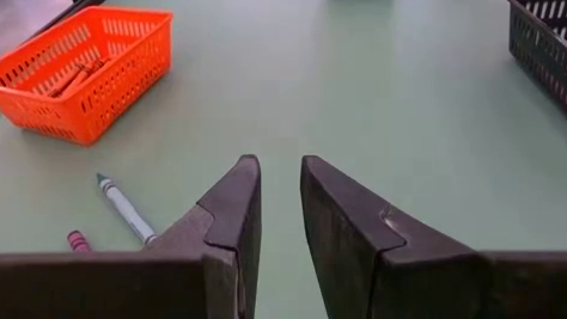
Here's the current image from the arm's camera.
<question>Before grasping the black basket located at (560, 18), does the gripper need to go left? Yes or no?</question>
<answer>No</answer>
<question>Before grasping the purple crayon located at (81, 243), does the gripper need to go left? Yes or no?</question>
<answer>Yes</answer>
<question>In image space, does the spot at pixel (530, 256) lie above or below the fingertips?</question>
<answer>Below</answer>
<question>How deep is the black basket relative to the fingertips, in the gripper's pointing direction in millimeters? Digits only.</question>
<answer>254</answer>
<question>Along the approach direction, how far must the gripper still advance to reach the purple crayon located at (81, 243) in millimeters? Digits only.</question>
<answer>112</answer>
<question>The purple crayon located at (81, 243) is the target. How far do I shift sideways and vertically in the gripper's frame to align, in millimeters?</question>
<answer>left: 118; down: 116</answer>
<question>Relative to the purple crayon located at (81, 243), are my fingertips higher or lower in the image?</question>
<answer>Higher</answer>
